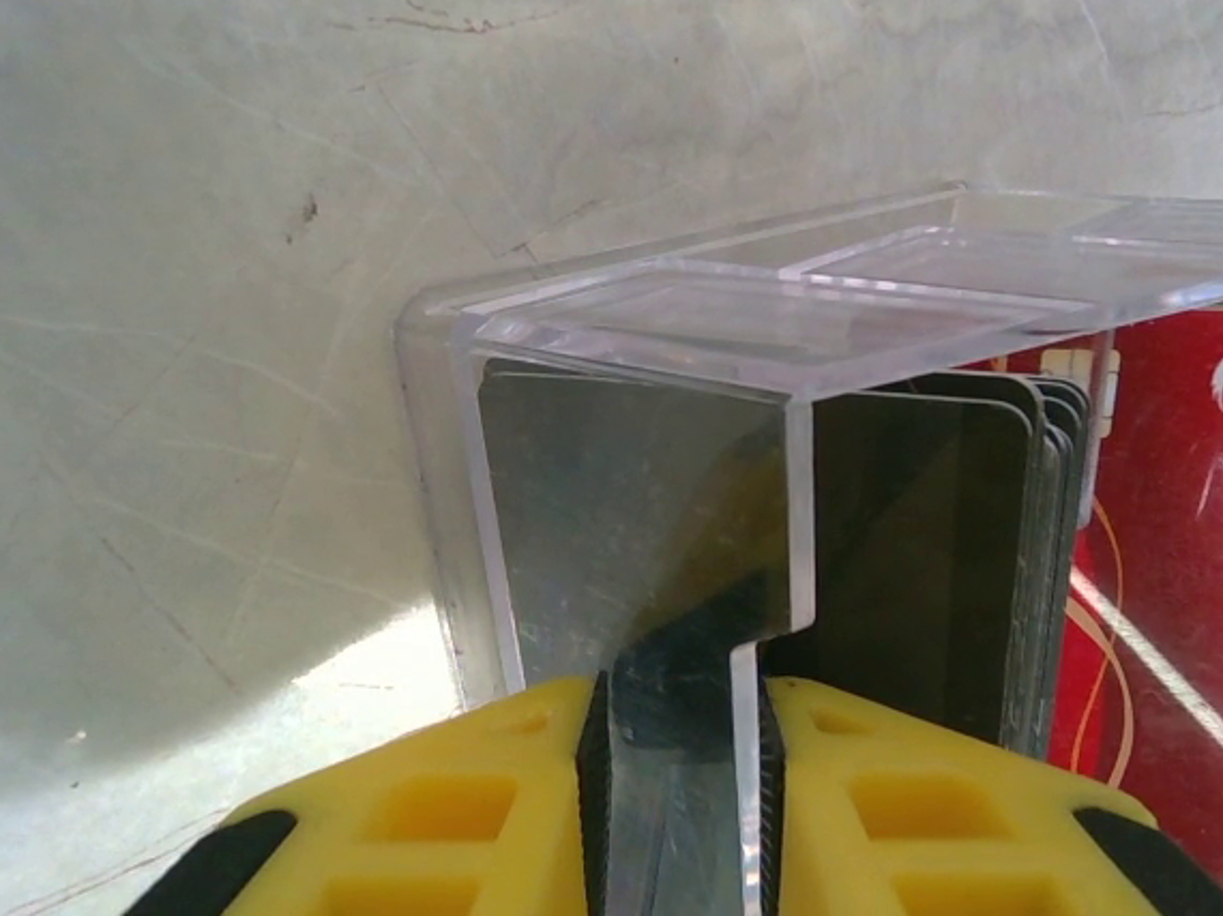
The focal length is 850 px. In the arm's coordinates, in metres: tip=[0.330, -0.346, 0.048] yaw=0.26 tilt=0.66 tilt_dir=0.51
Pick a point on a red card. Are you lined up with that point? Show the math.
Red card: pixel (1213, 573)
Going straight down, the gripper lands at: (681, 722)
Error right in the image ≈ 0.057 m
Error up in the image ≈ 0.012 m
Image right, in the arm's axes = (cos(yaw), sin(yaw)) = (cos(0.26), sin(0.26)) = (0.966, 0.257)
Image up, in the arm's axes = (-sin(yaw), cos(yaw)) = (-0.257, 0.966)
Move = error right · image right + error up · image up = 0.057 · (0.966, 0.257) + 0.012 · (-0.257, 0.966) = (0.052, 0.026) m
Goal = tip + move = (0.330, -0.346) + (0.052, 0.026) = (0.382, -0.320) m
Length of the move = √(0.052² + 0.026²) = 0.058 m
Lined up (within 0.02 m)? 0.058 ≥ 0.02, so no
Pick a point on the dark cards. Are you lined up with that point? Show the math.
Dark cards: pixel (923, 530)
Going straight down, the gripper lands at: (681, 722)
Error right in the image ≈ 0.013 m
Error up in the image ≈ 0.026 m
Image right, in the arm's axes = (cos(yaw), sin(yaw)) = (cos(0.26), sin(0.26)) = (0.966, 0.257)
Image up, in the arm's axes = (-sin(yaw), cos(yaw)) = (-0.257, 0.966)
Move = error right · image right + error up · image up = 0.013 · (0.966, 0.257) + 0.026 · (-0.257, 0.966) = (0.006, 0.028) m
Goal = tip + move = (0.330, -0.346) + (0.006, 0.028) = (0.336, -0.318) m
Length of the move = √(0.006² + 0.028²) = 0.029 m
Lined up (within 0.02 m)? 0.029 ≥ 0.02, so no
